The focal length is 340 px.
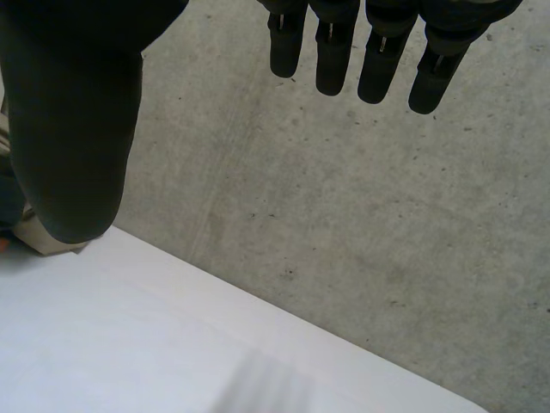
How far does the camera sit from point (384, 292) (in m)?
0.637

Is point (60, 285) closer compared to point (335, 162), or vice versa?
point (60, 285)

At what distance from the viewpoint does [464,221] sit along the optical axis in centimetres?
59.3

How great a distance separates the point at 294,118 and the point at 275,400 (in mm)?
471

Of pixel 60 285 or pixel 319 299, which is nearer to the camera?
pixel 60 285

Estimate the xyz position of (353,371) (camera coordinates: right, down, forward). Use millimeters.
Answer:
(136, 278, 559)

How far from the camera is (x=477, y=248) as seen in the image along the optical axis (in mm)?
592

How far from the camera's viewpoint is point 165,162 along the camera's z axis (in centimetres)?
72.3

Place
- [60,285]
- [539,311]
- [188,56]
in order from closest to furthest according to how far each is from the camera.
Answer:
[60,285] < [539,311] < [188,56]

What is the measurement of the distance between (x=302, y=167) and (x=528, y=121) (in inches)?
15.15

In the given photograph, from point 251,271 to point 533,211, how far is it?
0.517m

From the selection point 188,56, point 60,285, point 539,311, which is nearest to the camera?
point 60,285

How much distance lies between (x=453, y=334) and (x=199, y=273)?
497 millimetres

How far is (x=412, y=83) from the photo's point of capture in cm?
59.4

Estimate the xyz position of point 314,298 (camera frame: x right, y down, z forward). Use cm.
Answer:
(8.5, 18.7, 67.0)

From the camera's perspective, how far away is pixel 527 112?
1.827ft

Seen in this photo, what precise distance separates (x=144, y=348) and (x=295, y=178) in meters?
0.388

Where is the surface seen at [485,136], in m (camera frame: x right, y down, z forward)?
(0.366, -0.115, 0.574)

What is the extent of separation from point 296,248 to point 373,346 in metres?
0.240

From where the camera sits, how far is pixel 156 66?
2.330 feet

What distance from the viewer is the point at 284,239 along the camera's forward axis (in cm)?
67.5

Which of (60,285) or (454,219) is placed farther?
(454,219)

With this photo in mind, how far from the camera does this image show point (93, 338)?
1.322ft
